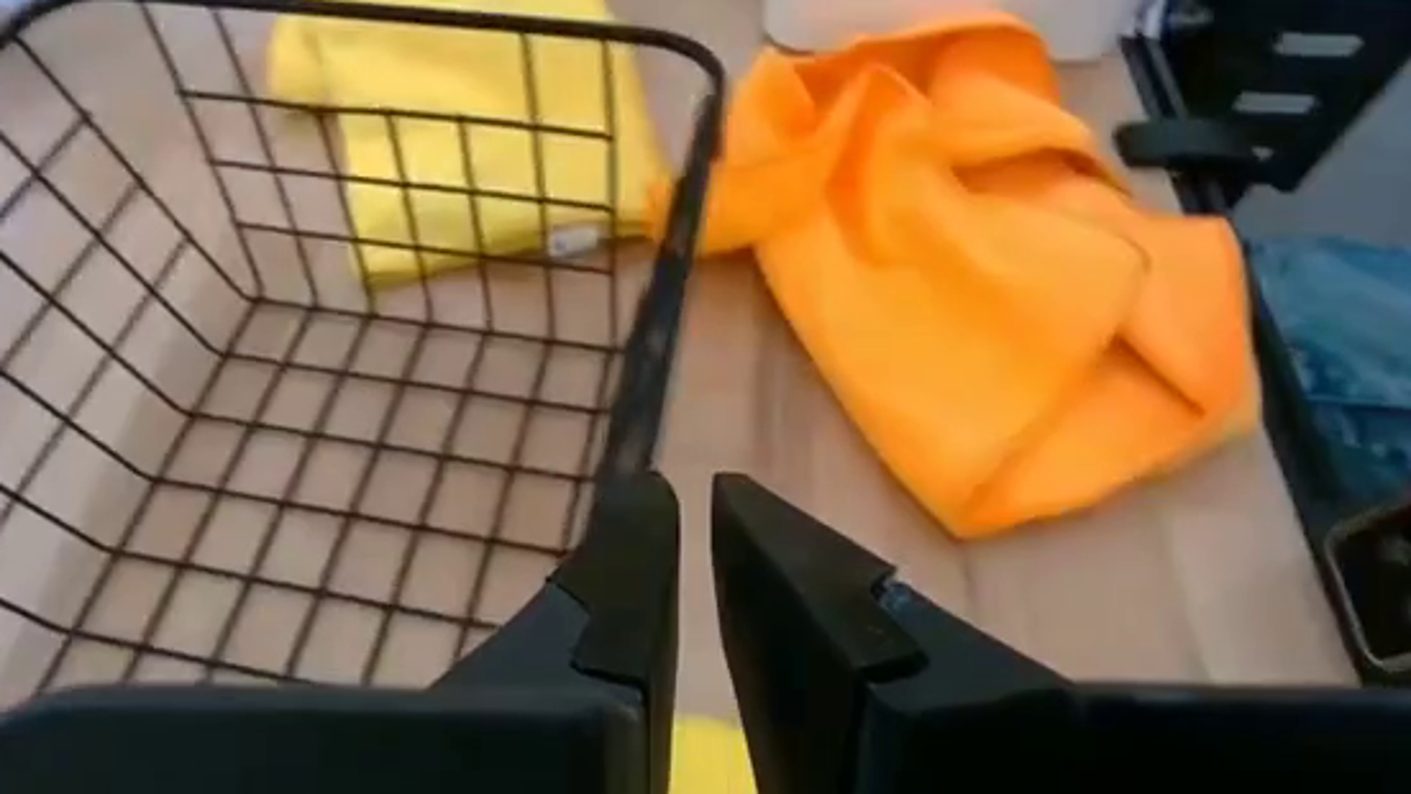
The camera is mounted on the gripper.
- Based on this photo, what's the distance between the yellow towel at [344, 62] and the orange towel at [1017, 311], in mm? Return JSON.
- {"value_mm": 321}
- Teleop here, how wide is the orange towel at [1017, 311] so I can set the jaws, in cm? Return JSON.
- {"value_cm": 21.4}
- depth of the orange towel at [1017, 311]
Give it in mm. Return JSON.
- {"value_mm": 305}
